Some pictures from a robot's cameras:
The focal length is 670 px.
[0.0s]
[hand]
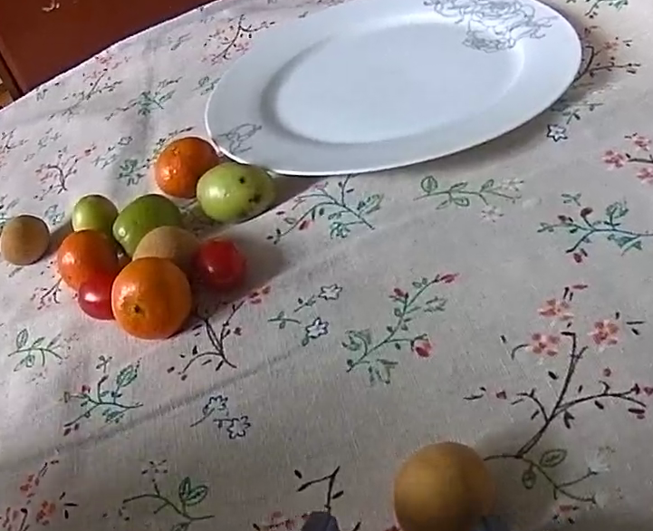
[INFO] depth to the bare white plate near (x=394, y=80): 0.36 metres.
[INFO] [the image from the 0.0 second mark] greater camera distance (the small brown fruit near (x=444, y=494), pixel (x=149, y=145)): Pixel (x=149, y=145).
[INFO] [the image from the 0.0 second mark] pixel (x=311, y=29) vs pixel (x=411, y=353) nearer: Pixel (x=411, y=353).
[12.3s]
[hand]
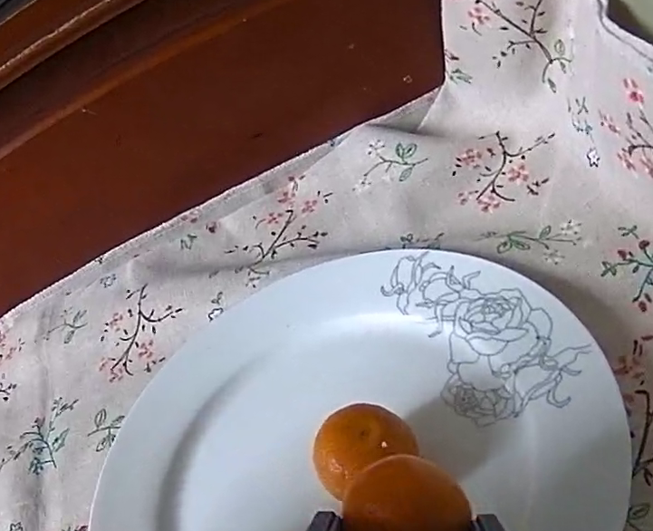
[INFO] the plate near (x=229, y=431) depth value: 0.27 metres.
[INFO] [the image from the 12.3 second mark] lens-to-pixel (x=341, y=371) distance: 0.27 metres.
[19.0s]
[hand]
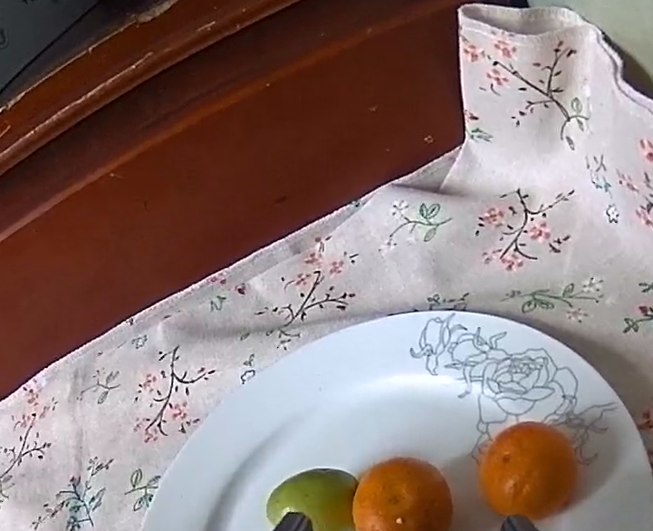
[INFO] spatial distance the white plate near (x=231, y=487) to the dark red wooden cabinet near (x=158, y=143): 0.18 metres.
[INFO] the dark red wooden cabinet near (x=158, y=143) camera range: 0.35 metres.
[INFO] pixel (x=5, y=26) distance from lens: 0.41 metres.
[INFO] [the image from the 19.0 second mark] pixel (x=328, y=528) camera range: 0.23 metres.
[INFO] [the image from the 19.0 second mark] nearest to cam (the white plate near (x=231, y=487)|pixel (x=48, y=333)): The white plate near (x=231, y=487).
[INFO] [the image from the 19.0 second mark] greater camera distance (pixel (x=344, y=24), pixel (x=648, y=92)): Pixel (x=344, y=24).
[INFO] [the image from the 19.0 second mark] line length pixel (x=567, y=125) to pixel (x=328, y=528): 0.22 metres.
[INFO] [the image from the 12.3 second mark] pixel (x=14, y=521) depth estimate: 0.29 metres.
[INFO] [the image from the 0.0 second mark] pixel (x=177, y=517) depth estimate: 0.20 metres.
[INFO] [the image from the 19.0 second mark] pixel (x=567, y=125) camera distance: 0.31 metres.
